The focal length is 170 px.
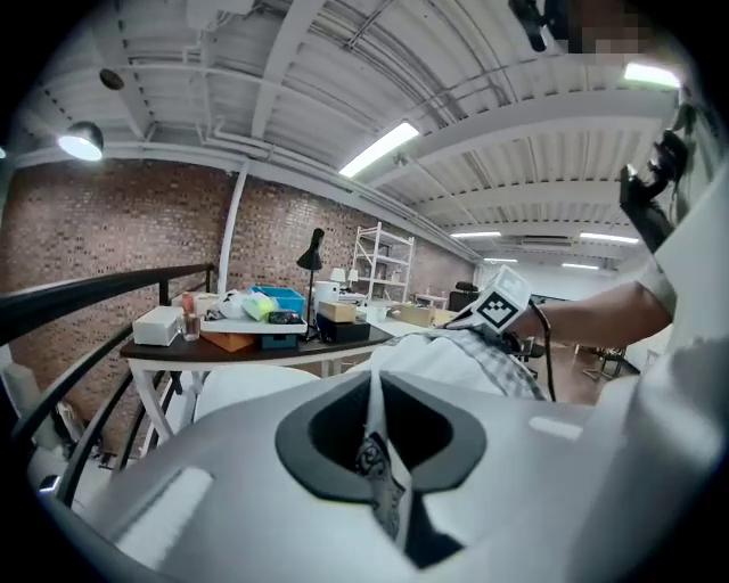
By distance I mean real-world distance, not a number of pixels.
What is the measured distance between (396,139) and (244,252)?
7.955 feet

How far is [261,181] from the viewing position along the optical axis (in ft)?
7.097

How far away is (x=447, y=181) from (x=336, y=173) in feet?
6.419

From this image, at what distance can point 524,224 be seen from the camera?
3195 millimetres

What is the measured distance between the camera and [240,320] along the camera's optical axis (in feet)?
1.808

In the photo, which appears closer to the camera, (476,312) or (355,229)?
(476,312)

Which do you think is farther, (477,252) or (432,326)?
(477,252)

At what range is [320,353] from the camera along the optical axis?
2.236 feet

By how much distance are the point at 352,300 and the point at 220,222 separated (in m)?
2.257

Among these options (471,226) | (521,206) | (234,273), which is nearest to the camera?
(234,273)

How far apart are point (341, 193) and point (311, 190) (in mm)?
576

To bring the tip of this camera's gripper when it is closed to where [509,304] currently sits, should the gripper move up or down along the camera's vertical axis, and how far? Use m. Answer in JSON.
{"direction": "up", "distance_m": 0.027}

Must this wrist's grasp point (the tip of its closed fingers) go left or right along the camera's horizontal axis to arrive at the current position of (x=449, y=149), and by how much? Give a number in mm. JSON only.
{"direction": "right", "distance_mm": 896}

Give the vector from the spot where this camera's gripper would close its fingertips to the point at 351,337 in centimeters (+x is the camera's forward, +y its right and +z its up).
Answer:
(69.4, -9.3, -18.5)

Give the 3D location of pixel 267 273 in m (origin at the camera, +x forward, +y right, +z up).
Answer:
(2.424, -1.569, 0.216)

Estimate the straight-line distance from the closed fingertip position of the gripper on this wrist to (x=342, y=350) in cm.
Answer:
68.6

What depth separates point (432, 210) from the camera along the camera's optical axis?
138.89 inches

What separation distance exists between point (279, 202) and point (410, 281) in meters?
3.439

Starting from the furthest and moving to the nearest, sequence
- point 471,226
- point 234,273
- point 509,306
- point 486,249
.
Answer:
1. point 486,249
2. point 471,226
3. point 234,273
4. point 509,306

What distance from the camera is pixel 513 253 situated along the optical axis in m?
4.456

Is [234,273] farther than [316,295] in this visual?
Yes

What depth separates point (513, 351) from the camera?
0.267 metres

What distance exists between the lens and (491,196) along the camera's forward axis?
8.293ft

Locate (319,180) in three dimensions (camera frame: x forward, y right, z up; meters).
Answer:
(2.686, -0.873, 1.889)

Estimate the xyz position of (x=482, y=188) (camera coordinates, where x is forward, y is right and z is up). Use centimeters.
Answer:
(262.0, 210.5, 185.7)

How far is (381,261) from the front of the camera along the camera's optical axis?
3547 millimetres

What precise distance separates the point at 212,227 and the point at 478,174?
163.93 inches
